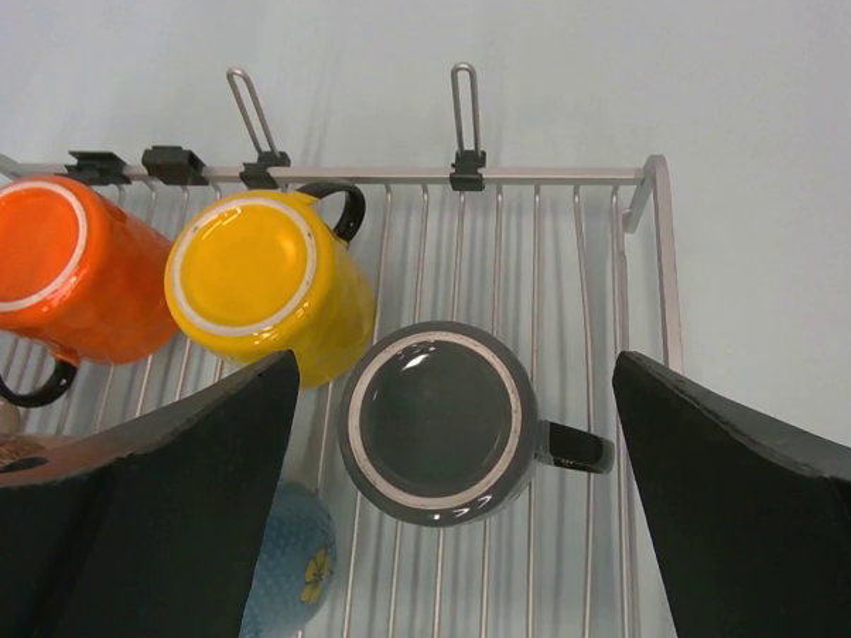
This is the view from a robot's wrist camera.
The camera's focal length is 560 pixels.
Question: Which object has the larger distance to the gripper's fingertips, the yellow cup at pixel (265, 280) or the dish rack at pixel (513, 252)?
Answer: the dish rack

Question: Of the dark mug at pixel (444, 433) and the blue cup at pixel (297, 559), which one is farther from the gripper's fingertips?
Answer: the blue cup

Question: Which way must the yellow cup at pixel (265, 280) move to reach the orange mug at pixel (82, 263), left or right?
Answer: left

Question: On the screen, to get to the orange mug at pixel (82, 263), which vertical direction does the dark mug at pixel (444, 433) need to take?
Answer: up

